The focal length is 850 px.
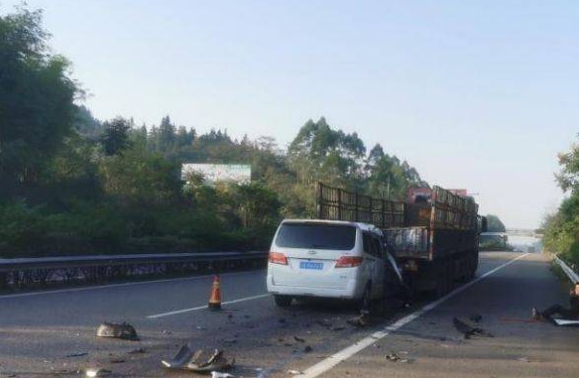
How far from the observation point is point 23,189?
5131 cm

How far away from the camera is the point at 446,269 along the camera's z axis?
73.9 ft

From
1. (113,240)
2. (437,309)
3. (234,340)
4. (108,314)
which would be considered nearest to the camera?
(234,340)

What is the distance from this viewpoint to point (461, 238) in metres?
26.6

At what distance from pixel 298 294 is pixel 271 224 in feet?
95.9

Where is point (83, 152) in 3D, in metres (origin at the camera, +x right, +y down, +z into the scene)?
(-13.96, -2.45, 58.23)

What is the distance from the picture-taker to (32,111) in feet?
166

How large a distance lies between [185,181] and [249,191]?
27.6 feet

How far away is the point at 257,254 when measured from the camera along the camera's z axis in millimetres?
36051

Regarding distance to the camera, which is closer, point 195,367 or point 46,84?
point 195,367

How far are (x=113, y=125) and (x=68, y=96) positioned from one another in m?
14.5

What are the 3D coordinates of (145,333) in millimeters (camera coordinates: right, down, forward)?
(-2061, 2070, 12064)

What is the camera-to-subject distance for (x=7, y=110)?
49438 millimetres

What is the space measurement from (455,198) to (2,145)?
3204 cm

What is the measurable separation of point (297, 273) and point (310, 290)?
1.30 ft

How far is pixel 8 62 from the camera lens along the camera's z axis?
4809 centimetres

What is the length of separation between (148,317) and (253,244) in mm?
24514

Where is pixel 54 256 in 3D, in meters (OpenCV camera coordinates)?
(-6.49, 1.87, 23.47)

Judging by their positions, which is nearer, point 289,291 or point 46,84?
point 289,291

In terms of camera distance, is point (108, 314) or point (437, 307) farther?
point (437, 307)

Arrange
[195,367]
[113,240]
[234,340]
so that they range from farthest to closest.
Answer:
[113,240]
[234,340]
[195,367]

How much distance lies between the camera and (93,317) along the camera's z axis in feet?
45.6

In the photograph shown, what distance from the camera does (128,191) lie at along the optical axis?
49.0 m
